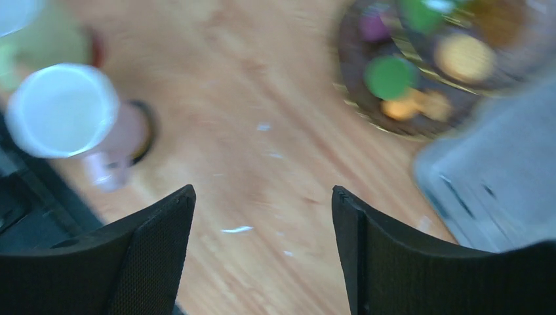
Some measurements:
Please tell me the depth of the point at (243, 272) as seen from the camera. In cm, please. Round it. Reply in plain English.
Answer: The depth of the point at (243, 272) is 35 centimeters.
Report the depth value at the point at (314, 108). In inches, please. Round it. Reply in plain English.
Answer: From the lens, the point at (314, 108) is about 15 inches away.
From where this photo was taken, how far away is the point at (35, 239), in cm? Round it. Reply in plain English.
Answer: Along the camera's viewing axis, the point at (35, 239) is 33 centimeters out.
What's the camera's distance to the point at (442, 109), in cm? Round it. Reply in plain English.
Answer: From where the picture was taken, the point at (442, 109) is about 39 centimeters away.
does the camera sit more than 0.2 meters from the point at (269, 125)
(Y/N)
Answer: Y
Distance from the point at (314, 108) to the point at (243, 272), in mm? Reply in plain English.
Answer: The segment joining the point at (243, 272) and the point at (314, 108) has a length of 233 millimeters.
